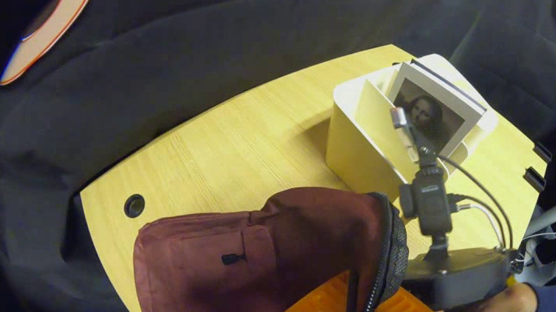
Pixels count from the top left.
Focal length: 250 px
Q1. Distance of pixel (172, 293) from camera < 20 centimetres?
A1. no

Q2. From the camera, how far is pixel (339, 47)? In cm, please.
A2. about 68 centimetres

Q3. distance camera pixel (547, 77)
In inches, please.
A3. about 21 inches

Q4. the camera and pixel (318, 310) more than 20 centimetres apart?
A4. no

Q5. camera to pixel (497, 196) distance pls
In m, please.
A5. about 0.43 metres

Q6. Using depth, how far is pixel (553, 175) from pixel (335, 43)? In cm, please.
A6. about 139 centimetres

